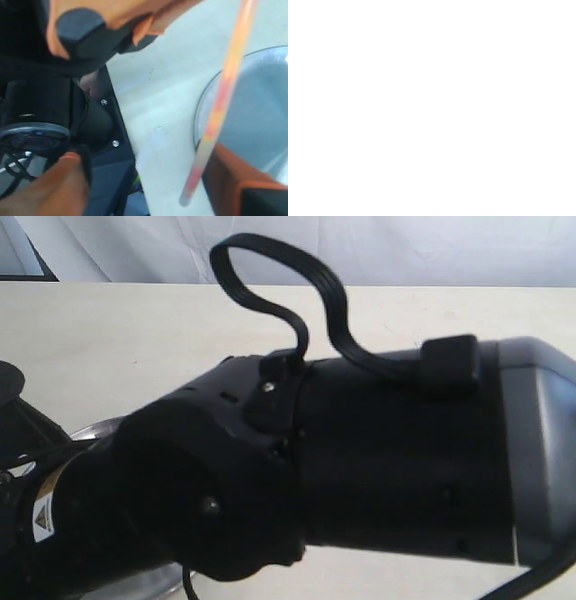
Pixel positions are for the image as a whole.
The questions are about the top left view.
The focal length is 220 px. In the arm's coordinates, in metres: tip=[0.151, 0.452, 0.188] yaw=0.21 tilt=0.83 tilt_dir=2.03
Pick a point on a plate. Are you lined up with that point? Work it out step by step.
Plate: at (265, 122)
Spot straight below the gripper: (180, 187)
Gap right in the image ~ 0.118 m
Gap up in the image ~ 0.081 m
Image right, in the arm's axes = (cos(yaw), sin(yaw)) = (cos(0.21), sin(0.21)) = (0.978, 0.208)
Image up, in the arm's axes = (-sin(yaw), cos(yaw)) = (-0.208, 0.978)
Move = gap right * image right + gap up * image up = 0.118 * (0.978, 0.208) + 0.081 * (-0.208, 0.978) = (0.099, 0.104) m
Goal = tip + move = (0.151, 0.452) + (0.099, 0.104) = (0.250, 0.556) m
Length of the move = sqrt(0.099**2 + 0.104**2) = 0.144 m
Lined up (within 0.02 m)? 0.144 >= 0.02, so no
